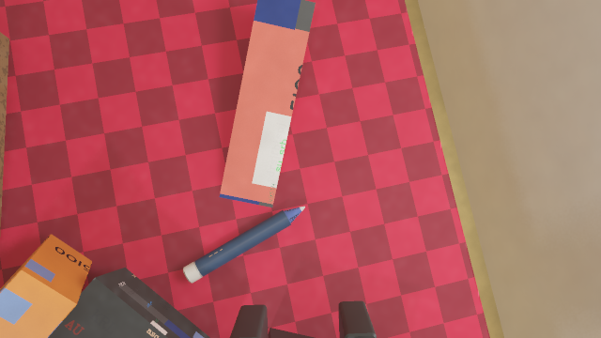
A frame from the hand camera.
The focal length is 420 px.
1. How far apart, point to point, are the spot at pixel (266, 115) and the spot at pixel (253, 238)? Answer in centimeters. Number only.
9
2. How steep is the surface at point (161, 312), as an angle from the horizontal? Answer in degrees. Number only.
90
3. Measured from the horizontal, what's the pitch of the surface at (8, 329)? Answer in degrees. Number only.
20
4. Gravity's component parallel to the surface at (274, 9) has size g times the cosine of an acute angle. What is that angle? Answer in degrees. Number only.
75
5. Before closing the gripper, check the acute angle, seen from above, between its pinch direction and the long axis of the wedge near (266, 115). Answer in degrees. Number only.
77
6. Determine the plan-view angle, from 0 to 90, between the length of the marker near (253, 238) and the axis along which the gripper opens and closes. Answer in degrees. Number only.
28
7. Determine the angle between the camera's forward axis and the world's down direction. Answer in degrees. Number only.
9
